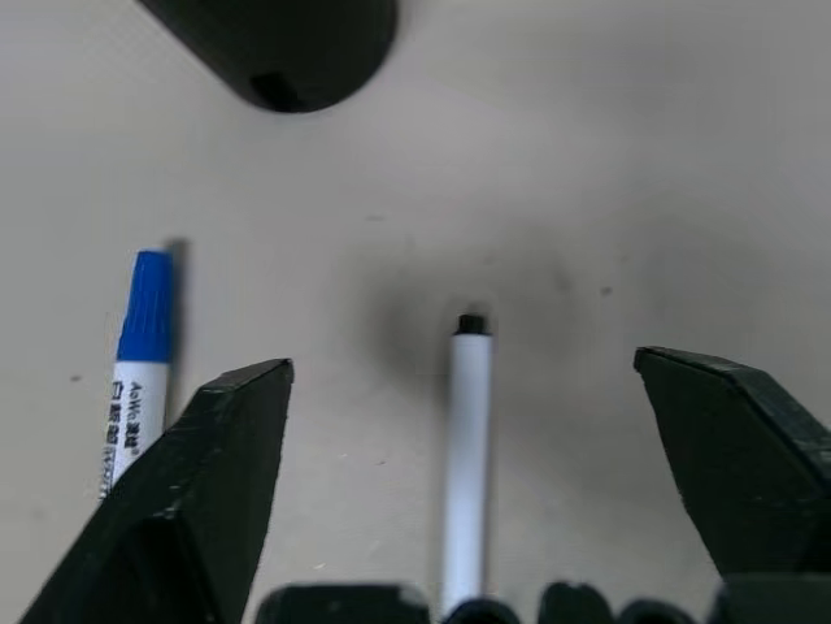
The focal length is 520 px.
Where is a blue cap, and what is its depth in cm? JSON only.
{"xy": [146, 341], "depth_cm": 14.2}
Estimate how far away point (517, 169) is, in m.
0.145
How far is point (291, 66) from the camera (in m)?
0.139
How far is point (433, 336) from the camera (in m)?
0.140
